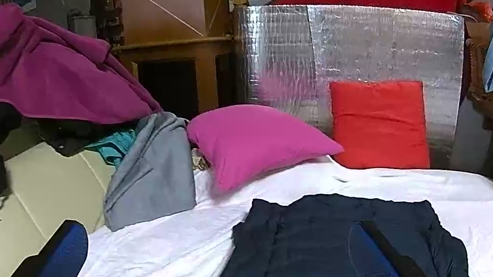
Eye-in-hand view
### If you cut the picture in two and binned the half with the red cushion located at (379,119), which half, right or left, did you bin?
right

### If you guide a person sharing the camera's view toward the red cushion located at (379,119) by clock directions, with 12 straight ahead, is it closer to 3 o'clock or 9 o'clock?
3 o'clock

